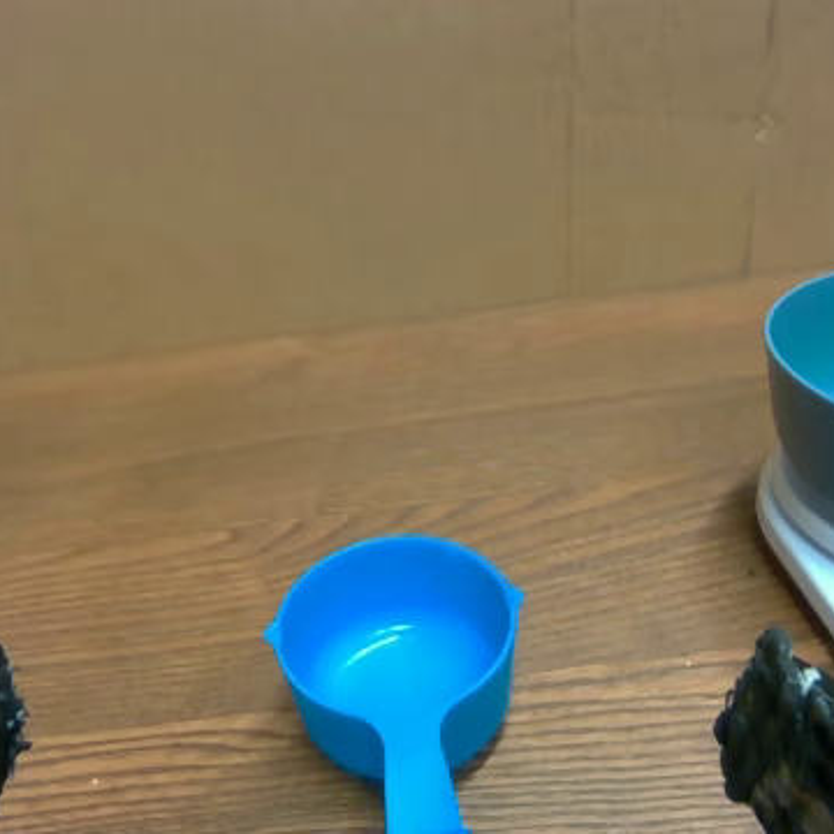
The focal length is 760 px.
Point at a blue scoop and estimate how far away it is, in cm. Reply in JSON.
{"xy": [392, 633], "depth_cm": 31.5}
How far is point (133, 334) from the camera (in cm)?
61.5
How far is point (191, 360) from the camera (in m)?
0.603
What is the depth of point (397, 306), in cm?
61.5
